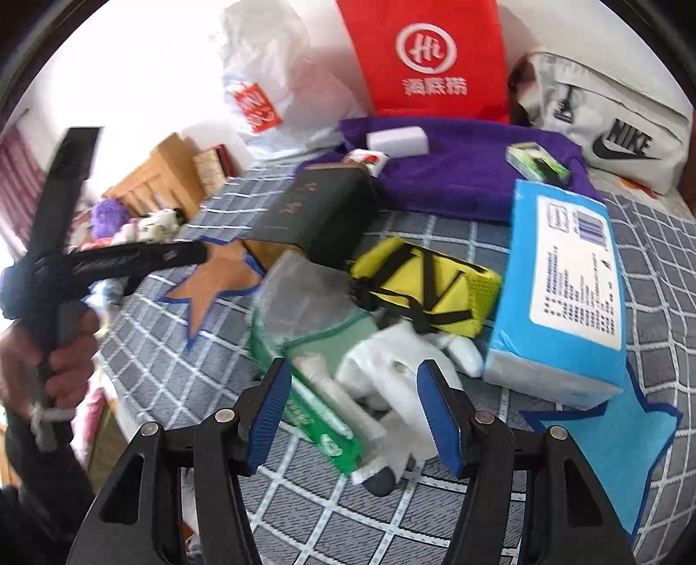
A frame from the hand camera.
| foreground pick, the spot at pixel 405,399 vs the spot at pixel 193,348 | the spot at pixel 405,399 |
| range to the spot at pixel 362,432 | 12 centimetres |
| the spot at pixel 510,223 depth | 22 centimetres |
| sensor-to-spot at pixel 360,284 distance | 20 centimetres |
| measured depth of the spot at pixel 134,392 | 22 centimetres |
